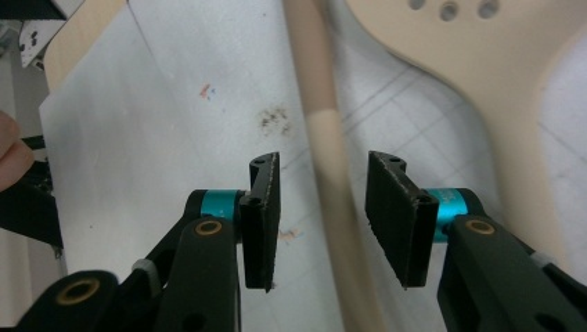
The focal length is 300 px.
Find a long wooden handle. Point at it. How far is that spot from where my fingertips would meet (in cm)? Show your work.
Where the fingertips would meet: pixel (317, 182), depth ~ 11.2 cm
Long wooden handle: pixel (331, 148), depth ~ 10.9 cm
Ahead = object depth - fingertip depth = 10.9 - 11.2 = -0.3 cm
Right of the fingertips ~ 0.5 cm
Down from the fingertips ~ -1.2 cm
Total distance = sqrt(ahead**2 + right**2 + down**2) = sqrt((-0.3)**2 + 0.5**2 + (-1.2)**2) = 1.3 cm
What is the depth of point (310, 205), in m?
0.133
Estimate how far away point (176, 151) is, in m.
0.176
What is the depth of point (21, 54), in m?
1.643
